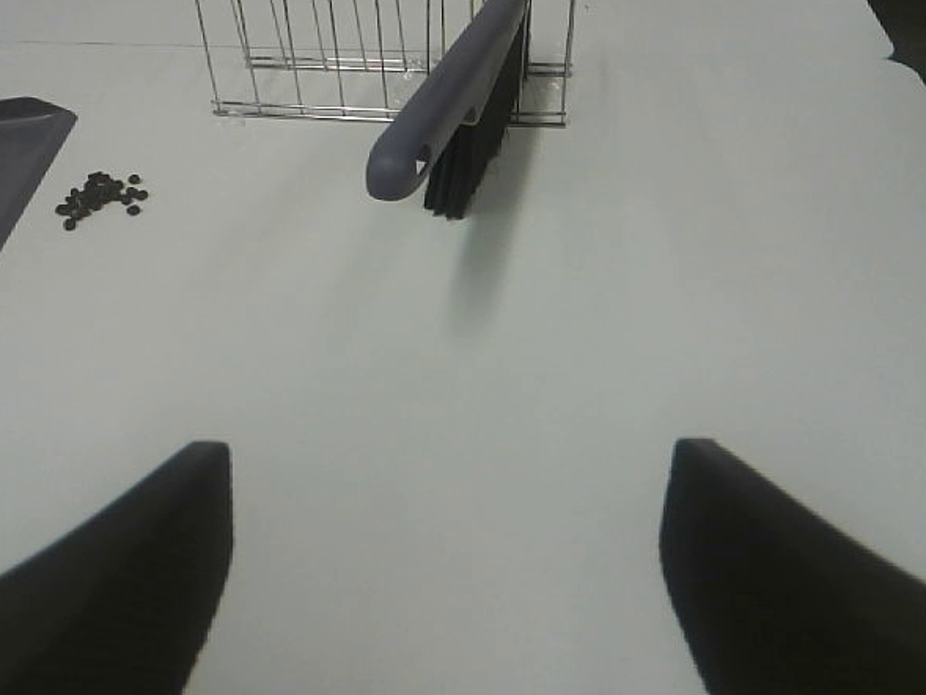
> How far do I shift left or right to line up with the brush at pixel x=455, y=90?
right by 0.013 m
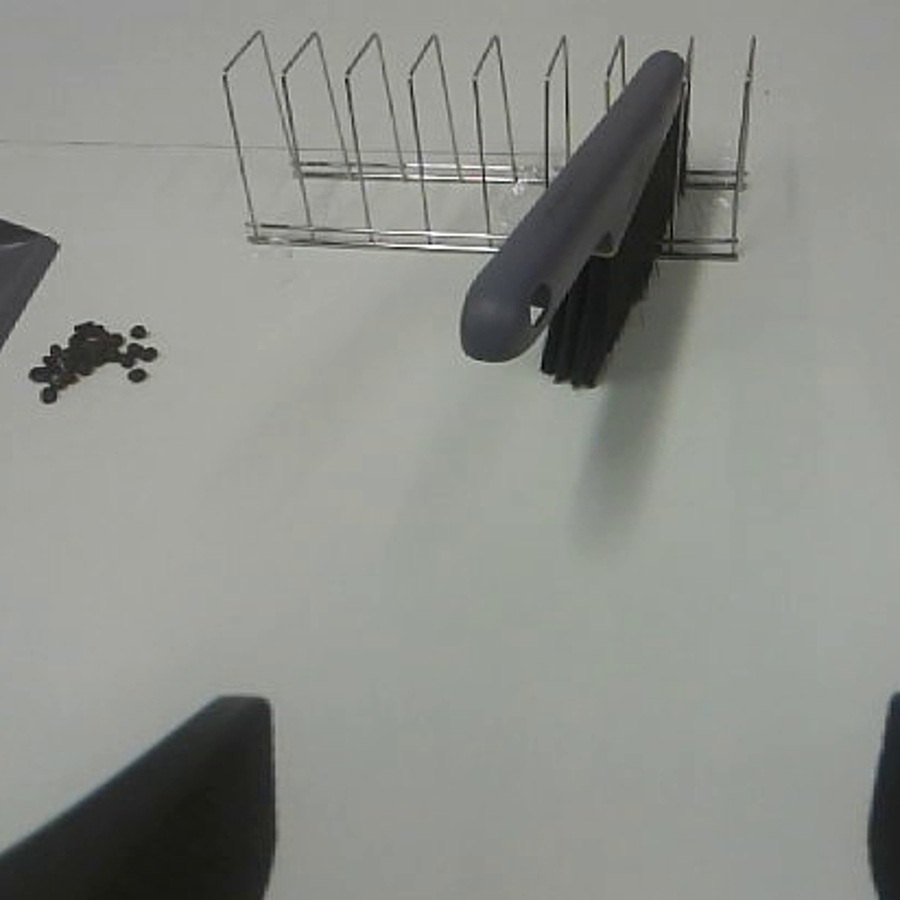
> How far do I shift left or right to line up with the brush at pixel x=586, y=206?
right by 0.014 m
